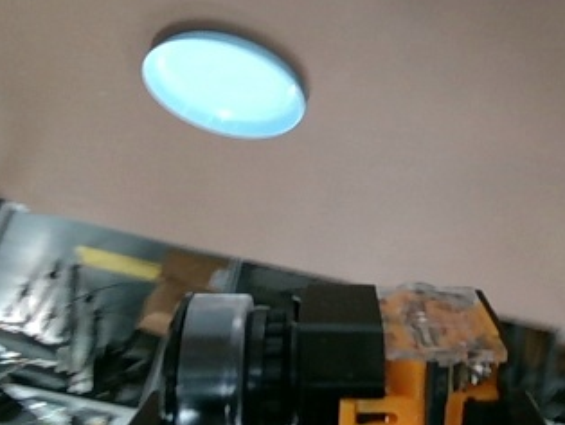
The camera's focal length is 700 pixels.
Q1. Please identify which of the spot at pixel (380, 253) and the spot at pixel (375, 334) is nearest the camera.
A1. The spot at pixel (375, 334)

Q2. Please identify which of the spot at pixel (360, 92) and the spot at pixel (197, 350) is nearest the camera.
A2. The spot at pixel (197, 350)

Q3. Please identify which of the spot at pixel (141, 209) and the spot at pixel (49, 40) is nearest the camera.
A3. The spot at pixel (49, 40)

Q4. In this picture, how far from the camera is the spot at pixel (191, 361) in inches?
A4. 5.5 inches

